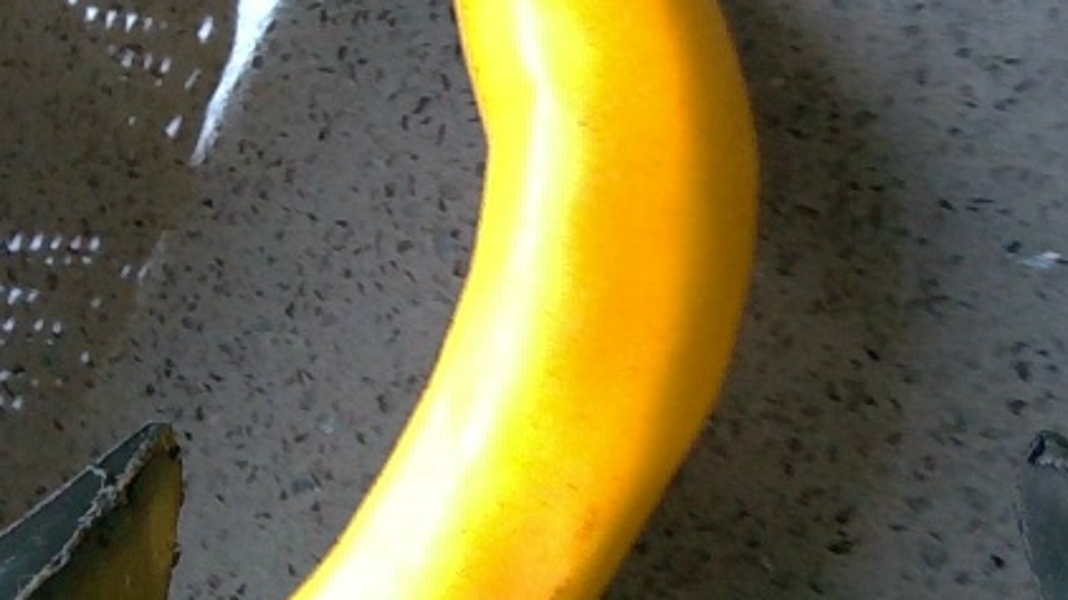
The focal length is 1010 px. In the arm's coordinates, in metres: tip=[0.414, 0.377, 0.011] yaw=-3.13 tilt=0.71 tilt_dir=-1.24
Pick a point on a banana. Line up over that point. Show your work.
Banana: pixel (575, 383)
Spot straight below the gripper: (629, 445)
Gap right in the picture ≈ -0.007 m
Gap up in the picture ≈ 0.007 m
Picture right, in the arm's axes = (cos(yaw), sin(yaw)) = (cos(-3.13), sin(-3.13)) = (-1.000, -0.012)
Picture up, in the arm's axes = (-sin(yaw), cos(yaw)) = (0.012, -1.000)
Move = gap right * picture right + gap up * picture up = -0.007 * (-1.000, -0.012) + 0.007 * (0.012, -1.000) = (0.007, -0.007) m
Goal = tip + move = (0.414, 0.377) + (0.007, -0.007) = (0.421, 0.370) m
Distance to move = sqrt(0.007^2 + (-0.007)^2) = 0.010 m
Already lined up (within 0.02 m)? 0.010 < 0.02, so yes
